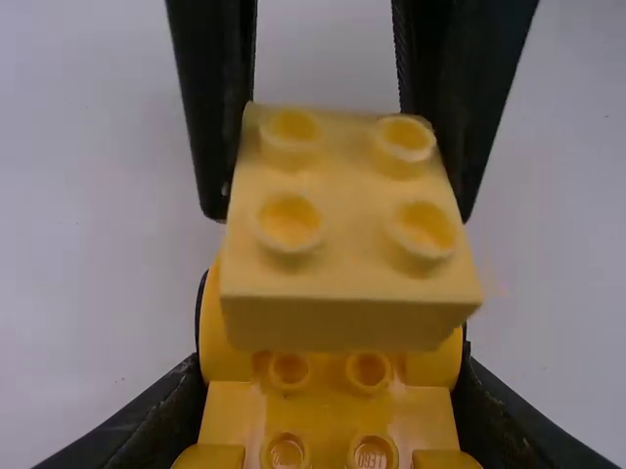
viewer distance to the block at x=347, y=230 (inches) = 2
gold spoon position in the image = Gold spoon not found.
